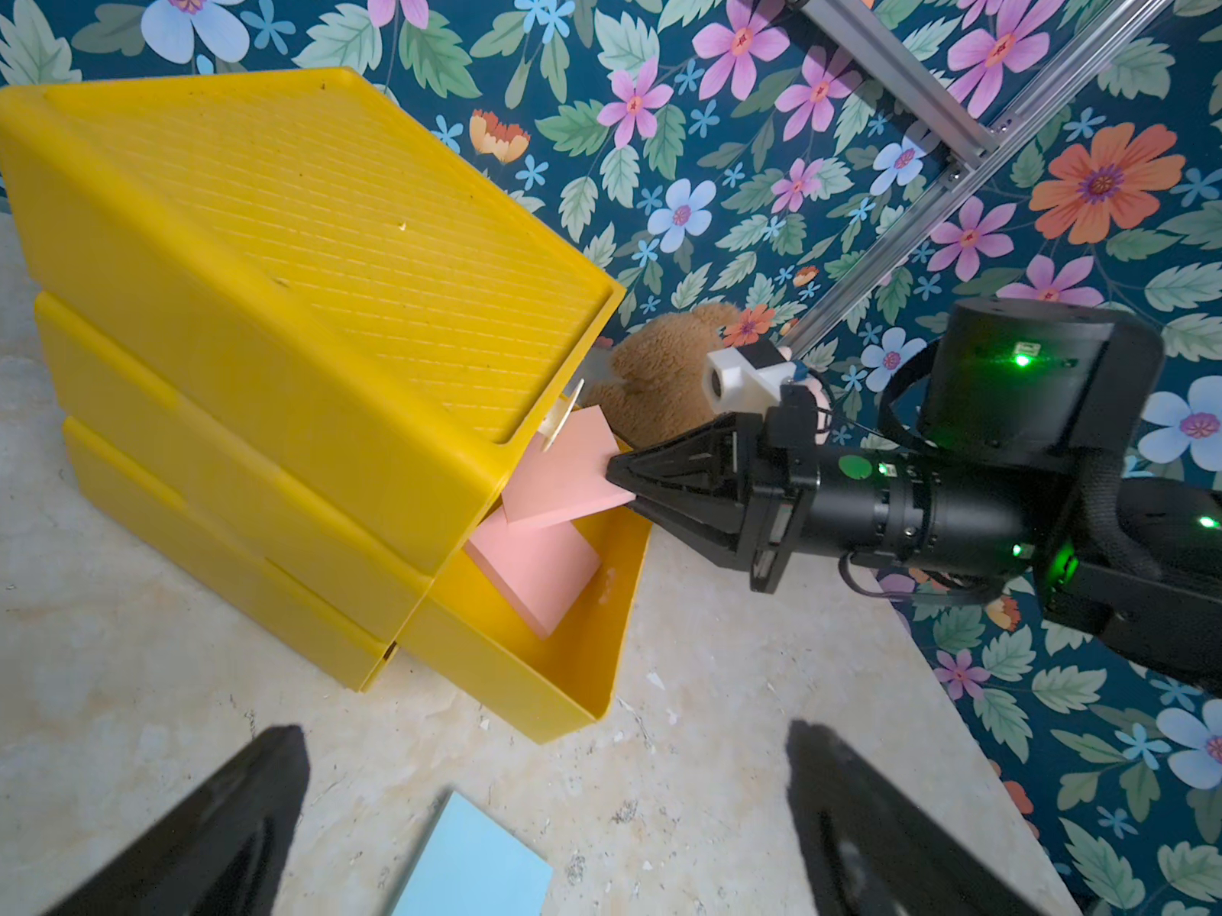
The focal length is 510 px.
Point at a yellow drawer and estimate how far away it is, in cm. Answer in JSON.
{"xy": [133, 498], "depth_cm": 27.5}
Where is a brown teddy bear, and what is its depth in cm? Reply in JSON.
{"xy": [652, 402], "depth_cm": 54.3}
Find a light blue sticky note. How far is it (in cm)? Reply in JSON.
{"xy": [474, 875], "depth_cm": 29.1}
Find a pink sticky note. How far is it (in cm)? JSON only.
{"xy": [541, 564], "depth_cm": 33.4}
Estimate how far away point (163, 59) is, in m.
0.382
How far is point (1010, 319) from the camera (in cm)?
19.5
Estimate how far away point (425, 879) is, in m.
0.279
